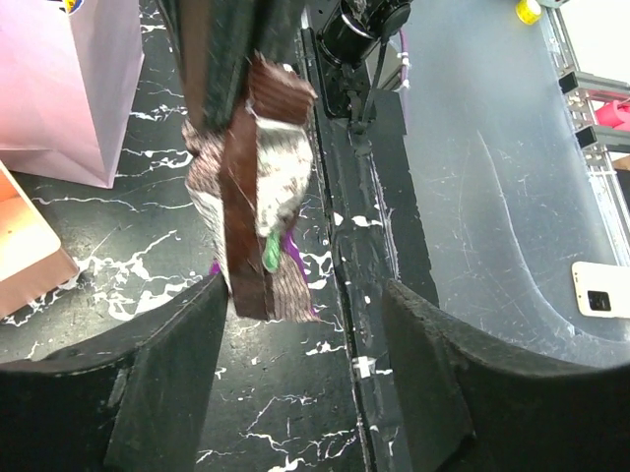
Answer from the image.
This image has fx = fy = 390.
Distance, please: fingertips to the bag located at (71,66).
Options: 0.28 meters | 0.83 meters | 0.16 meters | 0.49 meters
0.16 meters
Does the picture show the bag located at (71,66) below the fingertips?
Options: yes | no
no
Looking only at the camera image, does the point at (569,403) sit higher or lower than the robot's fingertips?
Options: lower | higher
lower
